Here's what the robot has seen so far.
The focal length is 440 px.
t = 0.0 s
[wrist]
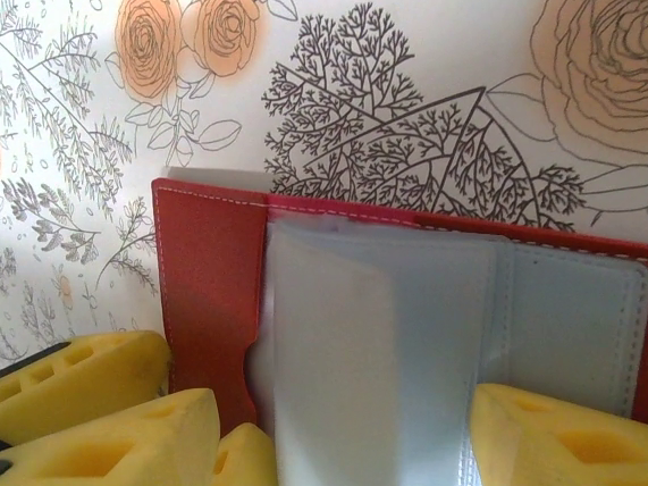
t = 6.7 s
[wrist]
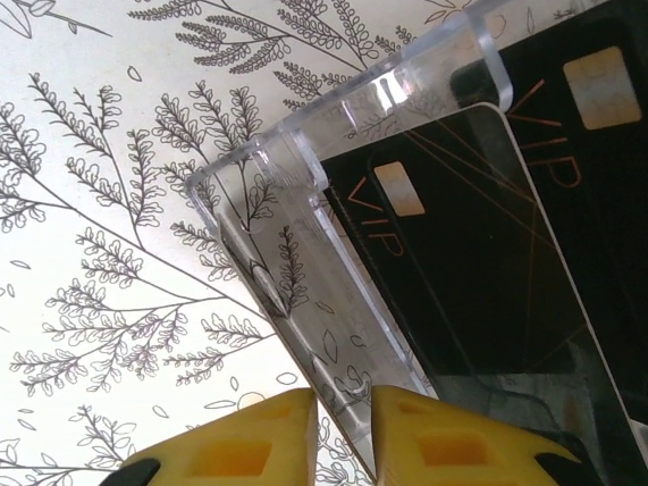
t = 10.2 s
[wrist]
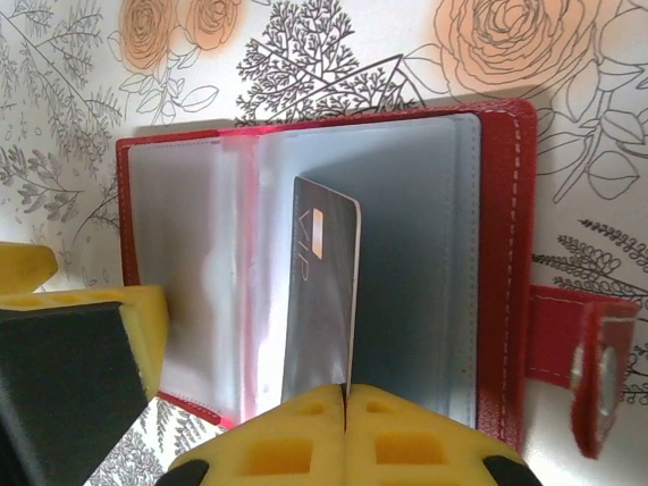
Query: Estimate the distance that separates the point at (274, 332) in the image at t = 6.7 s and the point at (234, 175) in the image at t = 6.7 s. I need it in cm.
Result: 5 centimeters.
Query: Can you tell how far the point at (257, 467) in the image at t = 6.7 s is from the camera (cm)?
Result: 7 centimeters.
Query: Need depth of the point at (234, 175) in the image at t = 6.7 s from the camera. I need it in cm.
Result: 13 centimeters.
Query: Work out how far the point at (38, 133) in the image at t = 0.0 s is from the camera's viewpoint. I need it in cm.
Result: 22 centimeters.
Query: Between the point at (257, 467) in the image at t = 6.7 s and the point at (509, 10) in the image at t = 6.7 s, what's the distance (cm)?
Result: 13 centimeters.
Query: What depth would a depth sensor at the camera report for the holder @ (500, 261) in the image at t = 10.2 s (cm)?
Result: 10 centimeters.
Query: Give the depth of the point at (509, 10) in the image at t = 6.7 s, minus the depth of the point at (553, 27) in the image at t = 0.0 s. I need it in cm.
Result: 4 centimeters.
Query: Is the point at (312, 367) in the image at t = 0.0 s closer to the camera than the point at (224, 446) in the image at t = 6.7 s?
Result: No.
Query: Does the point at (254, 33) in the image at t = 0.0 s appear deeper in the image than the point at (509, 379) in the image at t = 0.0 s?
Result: Yes.
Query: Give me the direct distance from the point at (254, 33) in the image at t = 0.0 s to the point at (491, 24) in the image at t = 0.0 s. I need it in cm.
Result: 7 centimeters.
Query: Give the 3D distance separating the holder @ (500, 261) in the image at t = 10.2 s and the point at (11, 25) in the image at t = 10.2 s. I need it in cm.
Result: 30 centimeters.
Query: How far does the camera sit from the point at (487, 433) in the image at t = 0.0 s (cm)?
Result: 8 centimeters.
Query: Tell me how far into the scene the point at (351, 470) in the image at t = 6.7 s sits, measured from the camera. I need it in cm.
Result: 15 centimeters.
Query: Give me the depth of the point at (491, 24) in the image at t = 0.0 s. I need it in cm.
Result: 8 centimeters.
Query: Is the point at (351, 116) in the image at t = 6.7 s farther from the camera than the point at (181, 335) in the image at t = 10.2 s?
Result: No.
